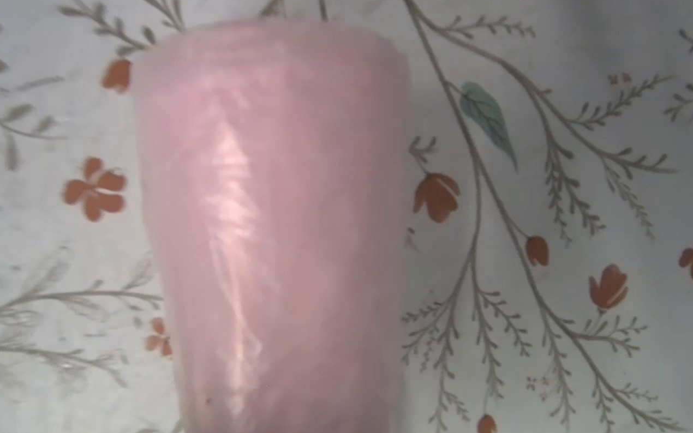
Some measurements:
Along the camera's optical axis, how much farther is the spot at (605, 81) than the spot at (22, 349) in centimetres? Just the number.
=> 5.2
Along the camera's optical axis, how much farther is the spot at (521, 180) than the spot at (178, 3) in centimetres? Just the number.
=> 3.2
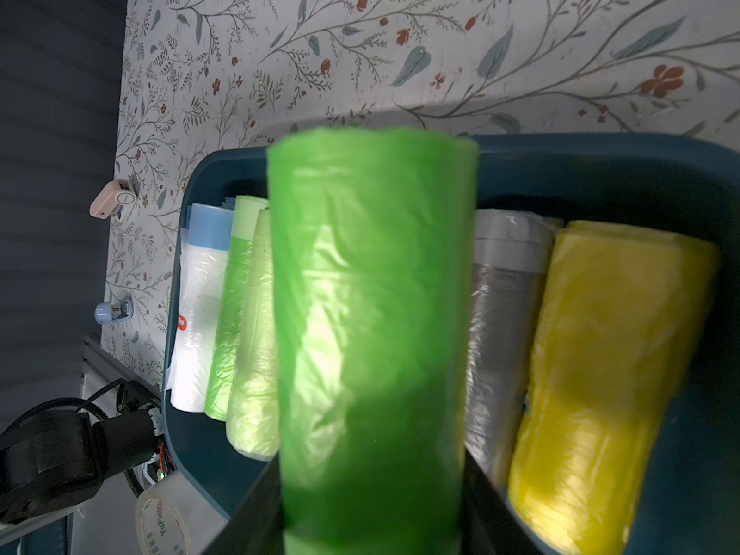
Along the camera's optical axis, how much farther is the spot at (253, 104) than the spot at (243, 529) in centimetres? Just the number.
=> 26.9
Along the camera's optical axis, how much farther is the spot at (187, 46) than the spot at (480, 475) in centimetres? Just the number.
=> 33.4
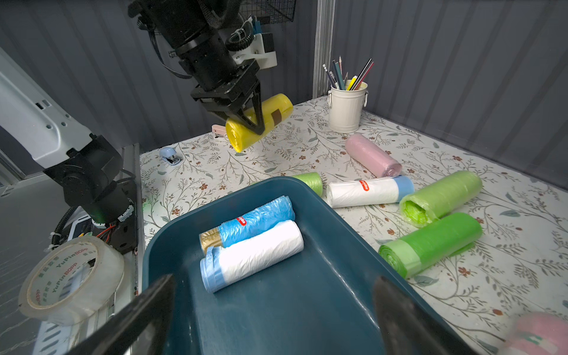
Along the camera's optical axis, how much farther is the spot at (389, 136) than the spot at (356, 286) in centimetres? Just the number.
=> 30.1
